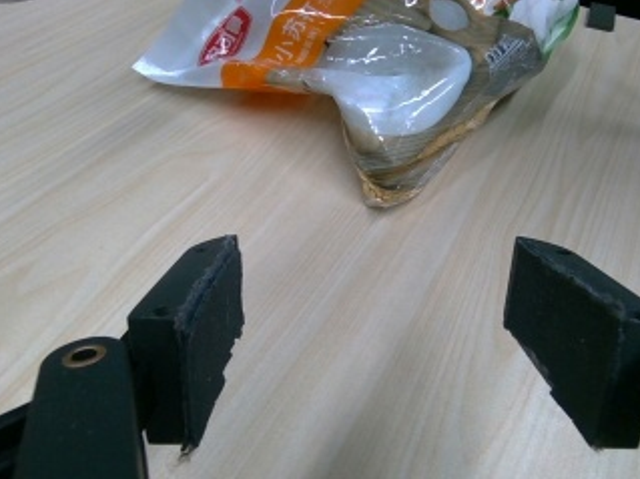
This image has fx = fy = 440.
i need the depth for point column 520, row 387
0.159 metres
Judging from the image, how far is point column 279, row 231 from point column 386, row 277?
0.054 metres
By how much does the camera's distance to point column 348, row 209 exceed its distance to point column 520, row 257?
0.119 metres
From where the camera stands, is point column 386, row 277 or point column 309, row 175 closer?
point column 386, row 277
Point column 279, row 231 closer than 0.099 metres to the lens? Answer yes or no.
no
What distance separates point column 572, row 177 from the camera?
0.230 metres
